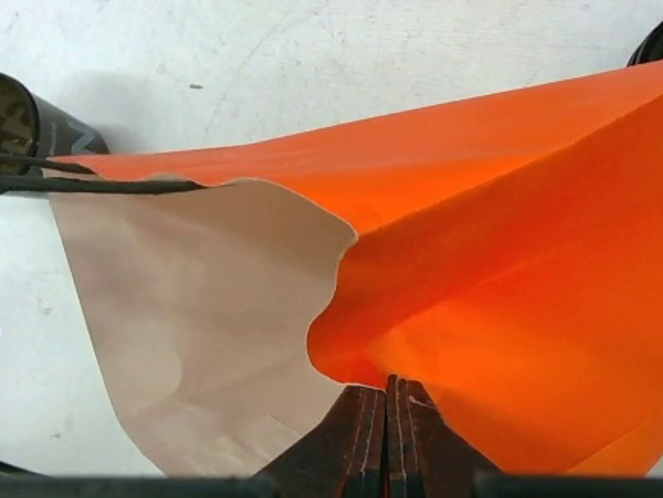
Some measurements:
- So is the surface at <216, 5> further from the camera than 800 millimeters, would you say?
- no
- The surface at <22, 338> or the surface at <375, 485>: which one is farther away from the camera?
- the surface at <22, 338>
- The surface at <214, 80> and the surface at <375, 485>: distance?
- roughly 465 millimeters
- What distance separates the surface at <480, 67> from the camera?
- roughly 427 millimeters
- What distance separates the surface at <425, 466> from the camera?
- roughly 81 millimeters
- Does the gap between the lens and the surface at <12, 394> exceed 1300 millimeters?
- no
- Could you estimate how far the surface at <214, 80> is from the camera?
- roughly 501 millimeters
